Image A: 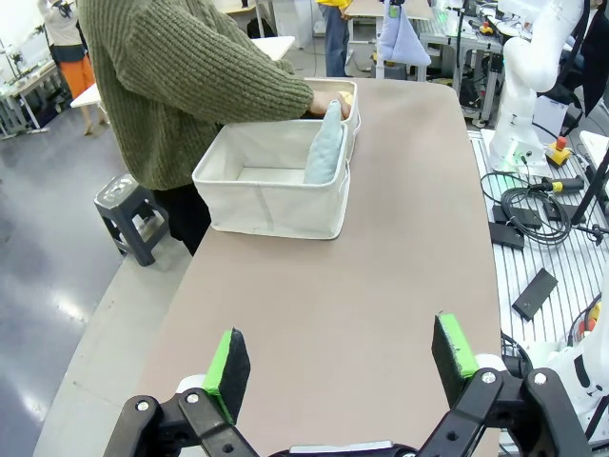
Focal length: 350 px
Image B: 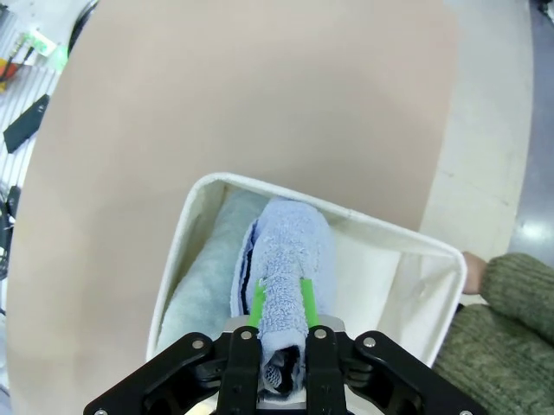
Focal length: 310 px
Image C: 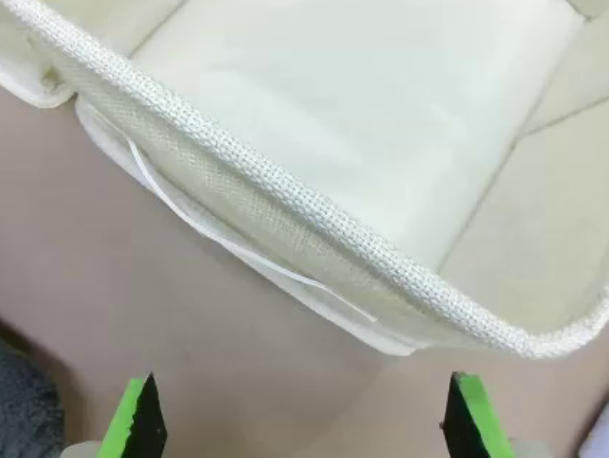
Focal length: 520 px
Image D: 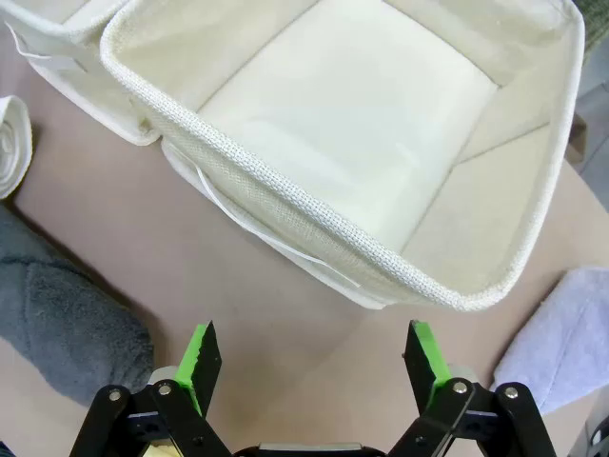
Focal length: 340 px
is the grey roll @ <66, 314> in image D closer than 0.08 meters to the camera No
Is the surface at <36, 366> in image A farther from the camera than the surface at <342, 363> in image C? Yes
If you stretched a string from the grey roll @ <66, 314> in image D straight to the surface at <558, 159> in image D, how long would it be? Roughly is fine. 0.3 meters
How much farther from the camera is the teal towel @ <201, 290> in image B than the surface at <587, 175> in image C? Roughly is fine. 0.1 meters
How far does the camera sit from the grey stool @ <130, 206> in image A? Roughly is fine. 1.7 meters
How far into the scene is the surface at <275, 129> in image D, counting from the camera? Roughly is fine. 0.3 meters
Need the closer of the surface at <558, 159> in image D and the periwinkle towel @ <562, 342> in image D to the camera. The surface at <558, 159> in image D
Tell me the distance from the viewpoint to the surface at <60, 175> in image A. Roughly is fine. 2.7 meters
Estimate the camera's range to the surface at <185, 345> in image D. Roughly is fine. 0.2 meters
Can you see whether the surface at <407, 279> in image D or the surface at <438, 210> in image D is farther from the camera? The surface at <438, 210> in image D
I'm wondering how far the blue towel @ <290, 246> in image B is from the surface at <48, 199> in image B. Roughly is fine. 0.4 meters
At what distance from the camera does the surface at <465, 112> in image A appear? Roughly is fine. 2.4 meters
